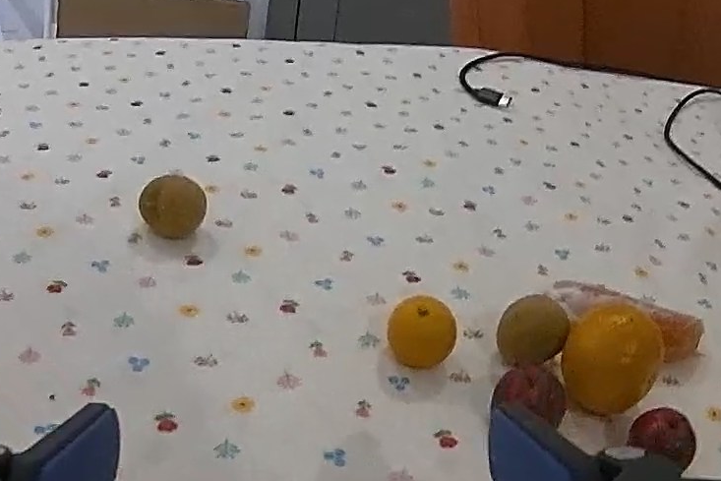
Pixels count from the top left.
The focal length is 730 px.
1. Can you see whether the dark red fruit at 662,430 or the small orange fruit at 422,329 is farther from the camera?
My answer is the small orange fruit.
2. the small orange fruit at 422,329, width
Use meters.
Best guess: 0.024 m.
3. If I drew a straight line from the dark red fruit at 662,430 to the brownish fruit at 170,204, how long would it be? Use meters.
My estimate is 0.203 m.
